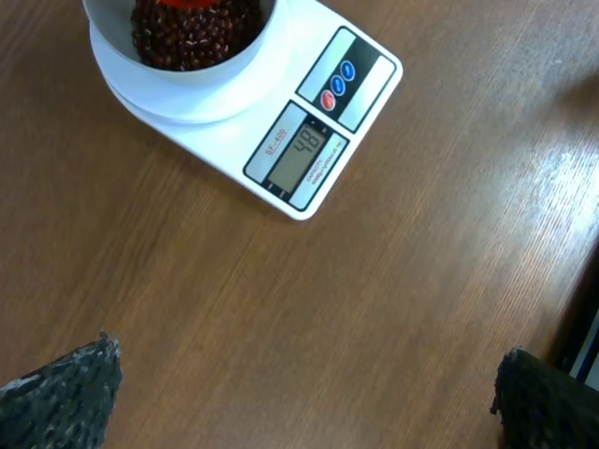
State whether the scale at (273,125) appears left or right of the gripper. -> left
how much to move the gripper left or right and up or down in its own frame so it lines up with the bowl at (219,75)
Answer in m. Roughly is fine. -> left by 0.06, up by 0.04
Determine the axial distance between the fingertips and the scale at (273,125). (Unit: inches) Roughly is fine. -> 9
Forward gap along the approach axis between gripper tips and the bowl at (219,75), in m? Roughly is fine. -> 0.21
